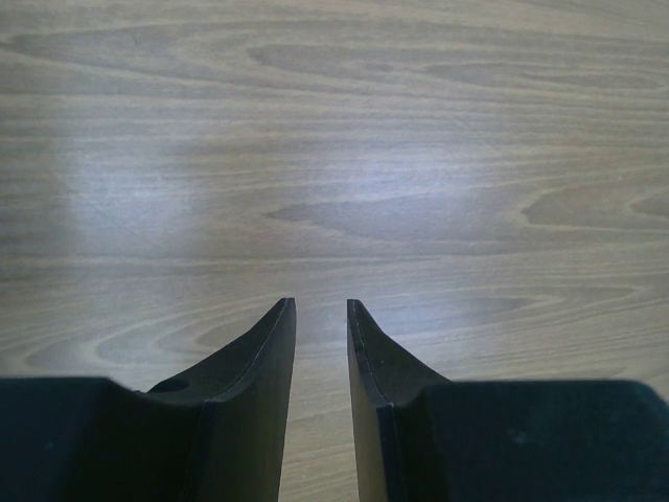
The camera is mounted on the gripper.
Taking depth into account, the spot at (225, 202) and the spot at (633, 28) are 13.0 in apart.
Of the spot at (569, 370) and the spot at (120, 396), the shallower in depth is the spot at (120, 396).
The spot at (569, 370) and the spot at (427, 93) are 10.2 in apart.
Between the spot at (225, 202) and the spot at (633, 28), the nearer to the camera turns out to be the spot at (225, 202).
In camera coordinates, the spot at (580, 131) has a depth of 12.2 in.
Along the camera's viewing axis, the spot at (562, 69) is 11.6 in out.
